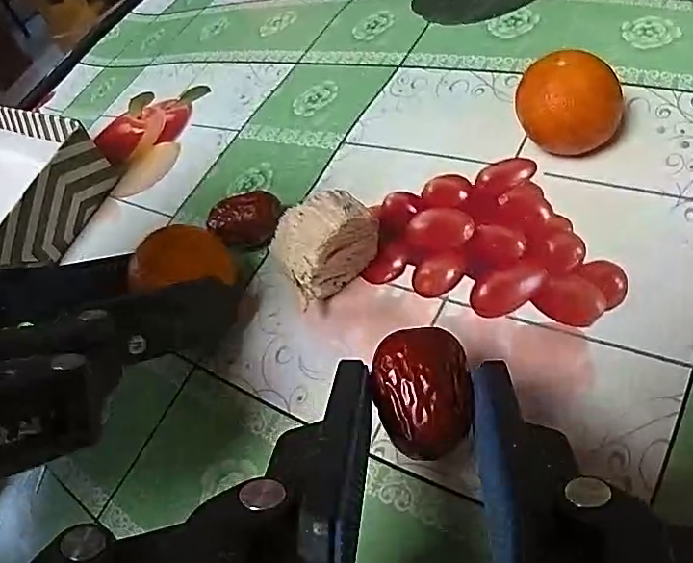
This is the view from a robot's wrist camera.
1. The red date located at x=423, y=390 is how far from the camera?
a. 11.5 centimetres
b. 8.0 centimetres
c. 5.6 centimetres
a
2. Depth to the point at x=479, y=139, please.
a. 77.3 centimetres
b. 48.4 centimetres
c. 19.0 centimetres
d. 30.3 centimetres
c
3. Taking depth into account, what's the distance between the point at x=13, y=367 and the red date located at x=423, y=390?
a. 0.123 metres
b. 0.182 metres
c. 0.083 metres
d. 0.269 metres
c
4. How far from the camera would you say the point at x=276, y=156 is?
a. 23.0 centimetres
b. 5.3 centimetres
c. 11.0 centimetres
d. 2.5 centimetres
a
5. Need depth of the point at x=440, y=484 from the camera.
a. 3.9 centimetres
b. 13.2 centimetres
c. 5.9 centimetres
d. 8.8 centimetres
b
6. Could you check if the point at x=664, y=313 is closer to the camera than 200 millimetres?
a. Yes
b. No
a
